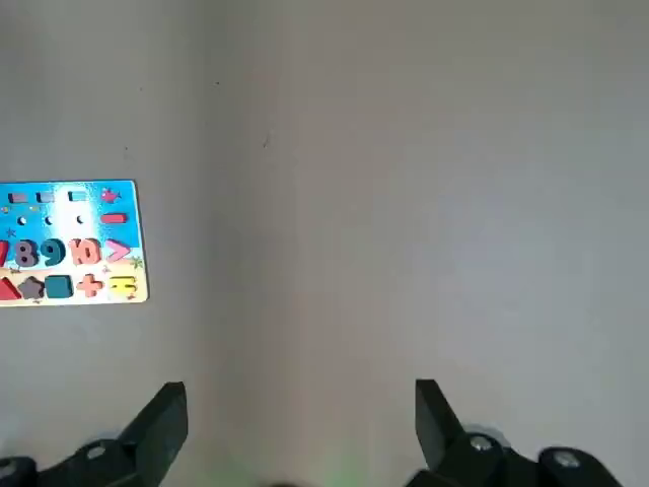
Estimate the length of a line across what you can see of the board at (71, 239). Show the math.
Physical size ~ 17.7 cm
Edges: (70, 182), (74, 303)
Apparent size = sqrt((74 - 70)**2 + (303 - 182)**2) = 121 px
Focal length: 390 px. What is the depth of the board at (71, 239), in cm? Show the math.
Depth = focal length * physical size / apparent size = 390 * 17.7 / 121 = 57.0 cm
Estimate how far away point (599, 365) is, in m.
0.607
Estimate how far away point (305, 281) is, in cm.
57.8
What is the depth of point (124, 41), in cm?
51.3
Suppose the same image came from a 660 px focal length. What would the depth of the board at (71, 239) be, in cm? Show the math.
Depth = focal length * physical size / apparent size = 660 * 17.7 / 121 = 96.5 cm
